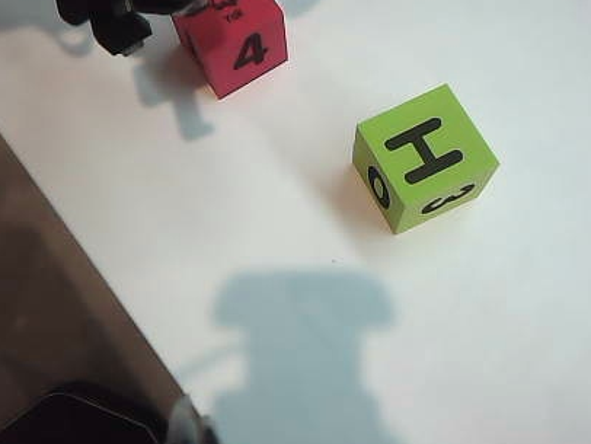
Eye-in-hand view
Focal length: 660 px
- How far away from the viewer does the green block seen at (x=422, y=157) sit? Use cm.
- 32.5 centimetres.
- Could you tell me the width of the green block seen at (x=422, y=157)? Use cm.
- 6.3 centimetres.
- Give me the range from the camera to the red block seen at (x=236, y=37). Use cm.
- 35.8 centimetres.
